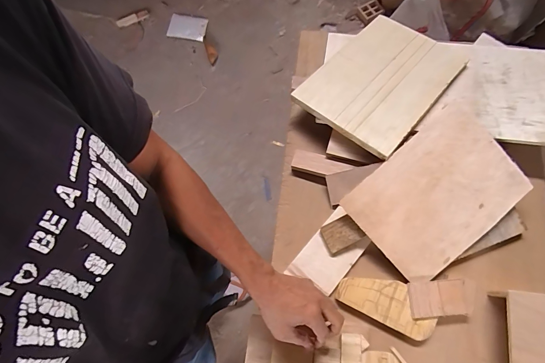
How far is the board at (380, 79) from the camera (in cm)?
64.0
